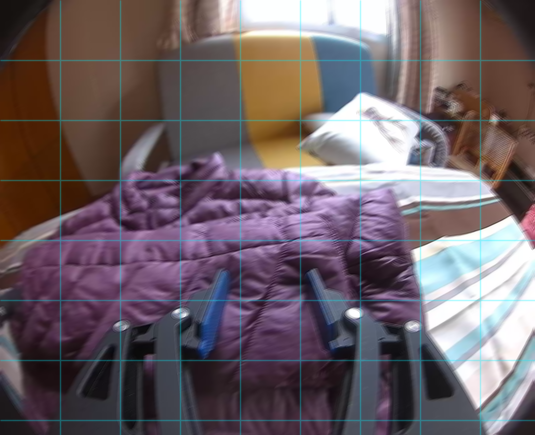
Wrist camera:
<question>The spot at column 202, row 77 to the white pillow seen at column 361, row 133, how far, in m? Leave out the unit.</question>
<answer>0.687</answer>
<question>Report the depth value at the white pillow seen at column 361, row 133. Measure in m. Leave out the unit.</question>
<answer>0.544</answer>
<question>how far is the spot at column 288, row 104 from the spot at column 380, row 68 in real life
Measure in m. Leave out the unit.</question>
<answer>0.868</answer>
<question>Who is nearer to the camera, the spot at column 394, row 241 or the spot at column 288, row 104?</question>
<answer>spot at column 394, row 241</answer>
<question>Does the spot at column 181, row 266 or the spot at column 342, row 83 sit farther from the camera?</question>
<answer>spot at column 342, row 83</answer>
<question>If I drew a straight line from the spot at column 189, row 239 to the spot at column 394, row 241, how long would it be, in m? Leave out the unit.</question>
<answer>0.166</answer>
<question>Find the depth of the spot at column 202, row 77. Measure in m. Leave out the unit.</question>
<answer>0.696</answer>
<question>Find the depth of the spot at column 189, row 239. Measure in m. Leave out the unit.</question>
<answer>0.162</answer>
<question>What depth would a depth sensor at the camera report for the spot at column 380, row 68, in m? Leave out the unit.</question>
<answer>0.951</answer>
